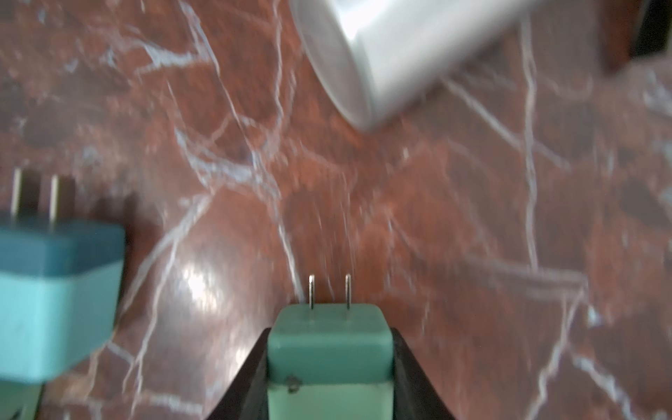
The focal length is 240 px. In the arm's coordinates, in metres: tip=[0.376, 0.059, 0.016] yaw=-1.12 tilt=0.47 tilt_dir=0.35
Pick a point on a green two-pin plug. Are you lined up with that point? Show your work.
Green two-pin plug: at (329, 349)
Where the gripper would land: (333, 345)
Offset right in the image ≈ -0.002 m
Offset up in the image ≈ 0.009 m
Image right, in the arm's axes = (cos(yaw), sin(yaw)) = (cos(-1.12), sin(-1.12)) = (0.436, -0.900)
Image up, in the arm's axes = (-sin(yaw), cos(yaw)) = (0.900, 0.436)
Move = offset right × image right + offset up × image up = -0.002 × (0.436, -0.900) + 0.009 × (0.900, 0.436) = (0.007, 0.006) m
Goal = tip + move = (0.376, 0.059) + (0.007, 0.006) = (0.383, 0.065) m
Length of the move = √(0.007² + 0.006²) = 0.009 m
Lined up (within 0.02 m)? 0.009 < 0.02, so yes
